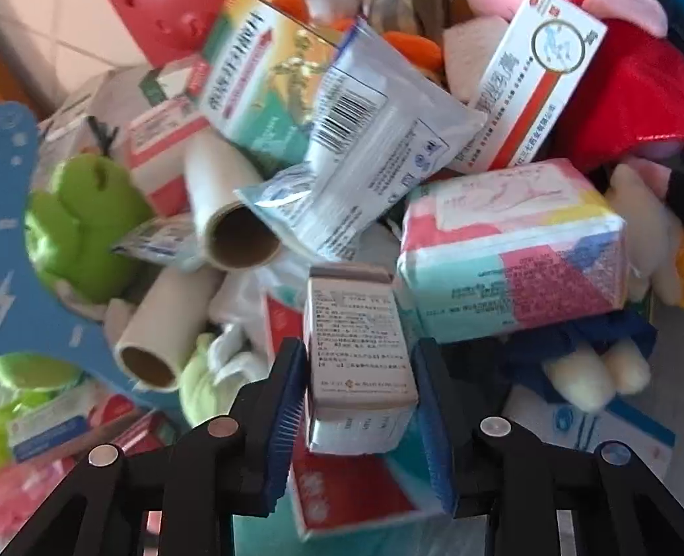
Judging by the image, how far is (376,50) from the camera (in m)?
0.154

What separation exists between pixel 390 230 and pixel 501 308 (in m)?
0.062

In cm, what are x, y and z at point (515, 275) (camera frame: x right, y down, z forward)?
(5.7, 0.0, 12.6)

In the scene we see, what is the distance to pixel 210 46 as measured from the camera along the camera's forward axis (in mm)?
222

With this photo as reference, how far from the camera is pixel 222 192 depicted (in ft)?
0.643

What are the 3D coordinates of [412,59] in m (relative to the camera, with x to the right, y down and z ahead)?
(0.042, -0.132, 0.219)

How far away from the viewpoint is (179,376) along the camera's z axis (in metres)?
0.211

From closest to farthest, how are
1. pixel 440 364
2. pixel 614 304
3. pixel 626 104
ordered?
1. pixel 440 364
2. pixel 614 304
3. pixel 626 104

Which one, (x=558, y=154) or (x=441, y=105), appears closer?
(x=441, y=105)

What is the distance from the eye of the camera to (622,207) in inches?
5.89

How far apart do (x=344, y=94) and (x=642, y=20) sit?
0.161m

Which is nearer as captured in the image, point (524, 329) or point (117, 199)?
point (524, 329)

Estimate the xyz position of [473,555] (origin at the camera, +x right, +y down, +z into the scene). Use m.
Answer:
(0.068, 0.153, 0.175)

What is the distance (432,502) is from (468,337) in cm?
6.1

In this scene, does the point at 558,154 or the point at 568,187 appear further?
the point at 558,154

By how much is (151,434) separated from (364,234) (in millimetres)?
178

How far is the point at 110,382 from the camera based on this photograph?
0.760 feet

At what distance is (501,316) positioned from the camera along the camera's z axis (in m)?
0.134

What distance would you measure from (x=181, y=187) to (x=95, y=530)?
250 mm

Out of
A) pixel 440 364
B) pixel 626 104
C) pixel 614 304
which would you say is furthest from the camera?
pixel 626 104

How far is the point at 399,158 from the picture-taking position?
15.9 centimetres

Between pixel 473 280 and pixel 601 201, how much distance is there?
5.5 centimetres

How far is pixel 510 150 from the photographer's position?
0.555ft
